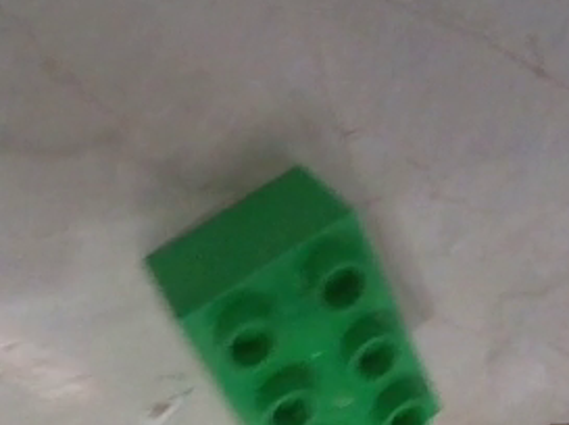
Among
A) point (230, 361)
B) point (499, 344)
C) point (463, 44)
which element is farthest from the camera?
point (499, 344)

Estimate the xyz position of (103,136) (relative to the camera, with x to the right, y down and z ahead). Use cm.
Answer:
(-2.8, -1.2, 12.2)

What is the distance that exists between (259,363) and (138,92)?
0.146ft

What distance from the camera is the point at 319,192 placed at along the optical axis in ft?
0.430

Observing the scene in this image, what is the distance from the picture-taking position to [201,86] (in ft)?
0.412

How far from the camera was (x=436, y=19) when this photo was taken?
0.138 meters

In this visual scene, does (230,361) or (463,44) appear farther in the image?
(463,44)

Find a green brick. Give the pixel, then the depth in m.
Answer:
(297, 338), 0.130 m

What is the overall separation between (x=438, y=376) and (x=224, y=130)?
76mm

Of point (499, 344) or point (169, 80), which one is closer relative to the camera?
point (169, 80)

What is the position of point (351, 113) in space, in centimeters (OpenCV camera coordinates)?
(1.1, -1.7, 13.9)

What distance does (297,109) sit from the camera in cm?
13.4

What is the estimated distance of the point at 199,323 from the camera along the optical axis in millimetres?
121

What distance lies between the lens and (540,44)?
14.9cm

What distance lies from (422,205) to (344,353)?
3.6 centimetres

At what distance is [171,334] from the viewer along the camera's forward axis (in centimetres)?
14.3

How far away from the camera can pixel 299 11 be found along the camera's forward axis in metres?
0.127
